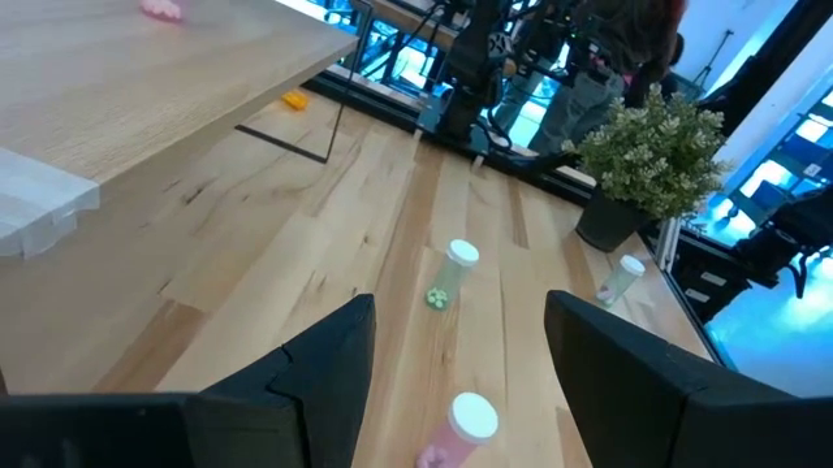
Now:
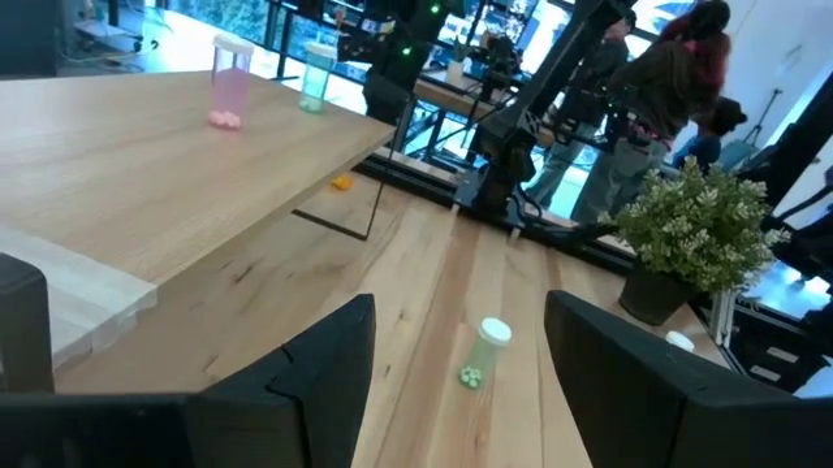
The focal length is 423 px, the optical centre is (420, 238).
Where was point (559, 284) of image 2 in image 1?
[520, 212]
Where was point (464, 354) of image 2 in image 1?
[430, 276]
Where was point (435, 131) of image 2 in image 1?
[392, 57]
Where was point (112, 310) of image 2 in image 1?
[45, 207]
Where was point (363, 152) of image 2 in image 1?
[325, 60]
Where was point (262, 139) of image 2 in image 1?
[209, 35]
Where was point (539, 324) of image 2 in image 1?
[501, 249]
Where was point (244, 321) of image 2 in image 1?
[198, 243]
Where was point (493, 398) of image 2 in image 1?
[459, 318]
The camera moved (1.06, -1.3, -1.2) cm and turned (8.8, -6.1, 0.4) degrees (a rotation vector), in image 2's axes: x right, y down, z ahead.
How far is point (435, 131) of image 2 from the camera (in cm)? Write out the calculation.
Match in image 1: (392, 57)
Lens distortion: small
Corrected for the turn = (392, 57) rotated by (-8.8, 6.1, -0.4) degrees = (436, 130)
Parallax in x = 436 − 435 = 1 px, too small to triangulate
Depth by eye ≈ 294.8 cm
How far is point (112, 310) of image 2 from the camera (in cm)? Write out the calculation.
Match in image 1: (45, 207)
Lens distortion: small
Corrected for the turn = (45, 207) rotated by (-8.8, 6.1, -0.4) degrees = (118, 274)
Parallax in y = 274 − 310 = -36 px
Pixels from centre = 274 − 238 = 36 px
Depth = (focal length × move down − pixels from centre × move ahead) ÷ parallax = (423 × (-1.3) − 36 × (-1.2)) ÷ (-36) = (-549.9 − (-43.2)) ÷ (-36) = -506.7 ÷ (-36) = 14.1 cm
